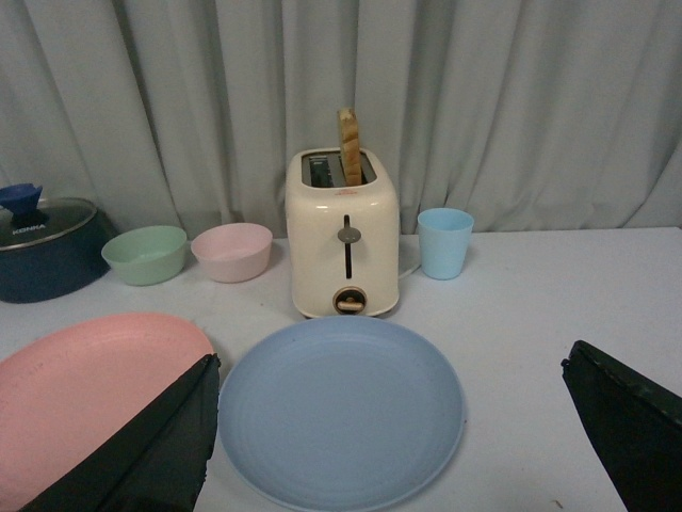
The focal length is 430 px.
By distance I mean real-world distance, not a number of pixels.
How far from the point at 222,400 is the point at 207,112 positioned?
391mm

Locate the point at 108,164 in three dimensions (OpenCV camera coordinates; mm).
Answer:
(-345, -142, 623)

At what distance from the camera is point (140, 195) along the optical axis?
0.659 meters

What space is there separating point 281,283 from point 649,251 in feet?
1.908

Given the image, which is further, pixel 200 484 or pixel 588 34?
pixel 588 34

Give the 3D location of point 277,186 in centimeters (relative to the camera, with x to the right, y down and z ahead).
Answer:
(-9.9, -11.6, 65.6)

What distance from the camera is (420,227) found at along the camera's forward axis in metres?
0.596

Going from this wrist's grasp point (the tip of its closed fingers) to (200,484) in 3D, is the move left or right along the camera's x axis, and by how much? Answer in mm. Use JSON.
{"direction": "left", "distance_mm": 39}

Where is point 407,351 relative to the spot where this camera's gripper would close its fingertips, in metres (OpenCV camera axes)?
(0.064, 0.075, 0.359)

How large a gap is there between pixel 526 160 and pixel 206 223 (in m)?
0.521

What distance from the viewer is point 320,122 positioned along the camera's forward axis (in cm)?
59.7

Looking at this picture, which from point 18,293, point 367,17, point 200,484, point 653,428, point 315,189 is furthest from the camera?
point 18,293

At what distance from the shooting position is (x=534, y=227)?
72.9cm

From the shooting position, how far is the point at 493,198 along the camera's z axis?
0.681 m

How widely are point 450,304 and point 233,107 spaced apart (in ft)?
1.297

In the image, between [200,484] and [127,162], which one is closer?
[200,484]

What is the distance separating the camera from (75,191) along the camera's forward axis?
654mm

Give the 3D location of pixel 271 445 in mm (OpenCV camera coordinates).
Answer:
(-62, 162, 373)

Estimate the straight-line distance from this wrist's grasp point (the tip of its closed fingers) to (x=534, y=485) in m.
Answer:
0.324

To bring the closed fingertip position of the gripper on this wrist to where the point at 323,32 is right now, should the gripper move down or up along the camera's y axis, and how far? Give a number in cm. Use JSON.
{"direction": "up", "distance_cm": 31.3}

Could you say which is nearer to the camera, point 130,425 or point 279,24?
point 130,425

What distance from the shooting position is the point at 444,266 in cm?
59.7

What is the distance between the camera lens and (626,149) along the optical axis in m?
0.641

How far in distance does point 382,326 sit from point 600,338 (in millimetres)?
260

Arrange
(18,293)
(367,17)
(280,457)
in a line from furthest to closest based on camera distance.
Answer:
(18,293)
(367,17)
(280,457)

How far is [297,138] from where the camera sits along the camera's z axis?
0.602 meters

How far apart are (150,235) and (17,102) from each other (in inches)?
9.69
